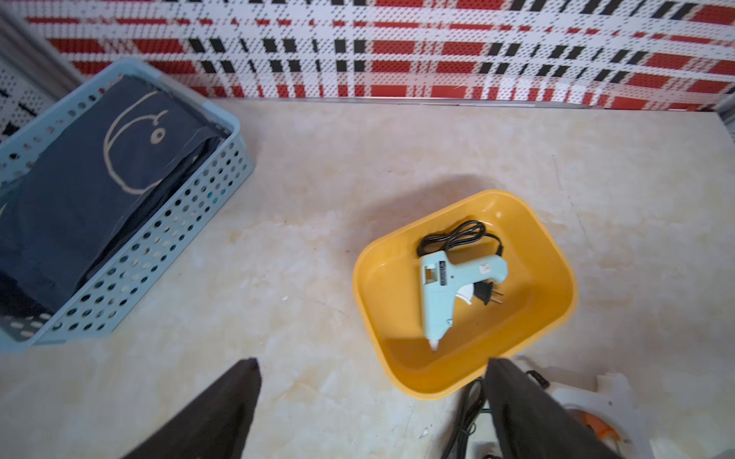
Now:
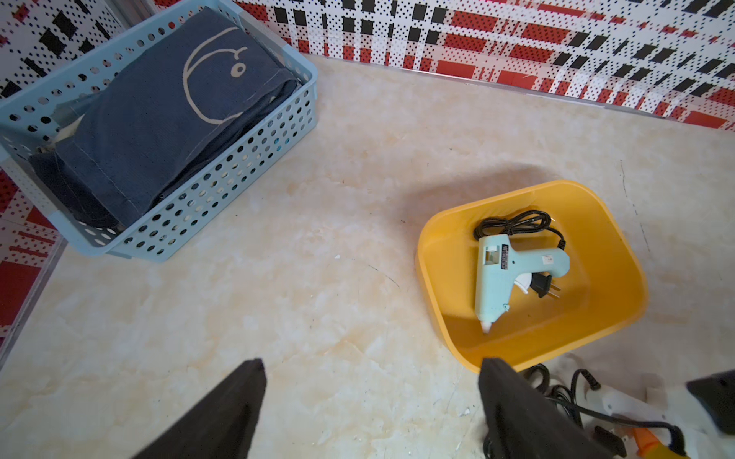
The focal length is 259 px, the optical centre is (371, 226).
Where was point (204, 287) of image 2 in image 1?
[152, 353]
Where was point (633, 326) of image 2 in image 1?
[578, 317]
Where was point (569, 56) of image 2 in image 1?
[491, 65]
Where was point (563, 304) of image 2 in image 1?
[510, 306]
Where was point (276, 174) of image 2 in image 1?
[218, 225]
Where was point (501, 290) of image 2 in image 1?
[443, 306]
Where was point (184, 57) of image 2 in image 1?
[104, 131]
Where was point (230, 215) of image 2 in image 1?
[174, 274]
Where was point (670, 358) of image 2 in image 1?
[616, 342]
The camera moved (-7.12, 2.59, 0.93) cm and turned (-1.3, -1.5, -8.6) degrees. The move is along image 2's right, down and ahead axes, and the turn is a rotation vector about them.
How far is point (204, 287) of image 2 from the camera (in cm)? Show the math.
Same point in image 1: (152, 353)
Lens distortion: small, but non-square pixels can throw off triangulation
Depth ~ 30.6 cm
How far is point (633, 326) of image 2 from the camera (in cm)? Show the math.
Same point in image 1: (578, 317)
Lens distortion: small
Corrected for the turn = (578, 317) rotated by (1.3, 1.5, 8.6) degrees = (572, 343)
Shift in x = 572 - 633 = -61 px
Pixels from centre = 572 - 371 = 201 px
Depth = (focal length * move right - pixels from centre * move ahead) / shift = (259 * (-7.12) - 201 * 0.93) / (-61) = (-1844.08 - 186.93) / (-61) = -2031.01 / (-61) = 33.3 cm
